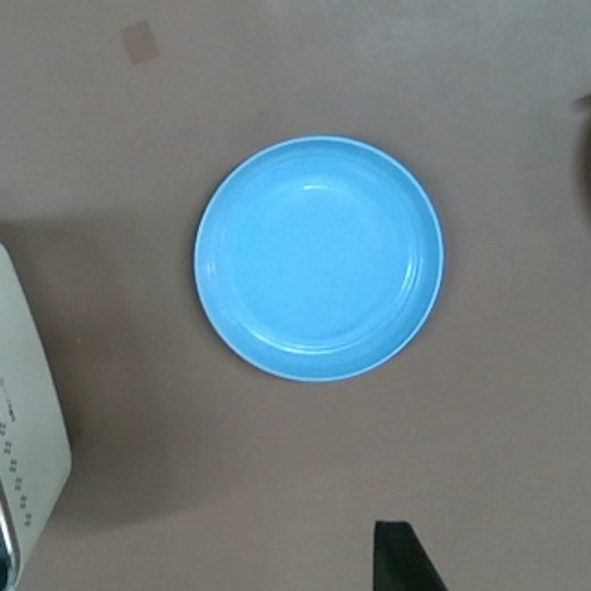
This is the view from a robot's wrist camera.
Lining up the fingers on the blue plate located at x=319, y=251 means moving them 3.8 in right and 1.5 in up.
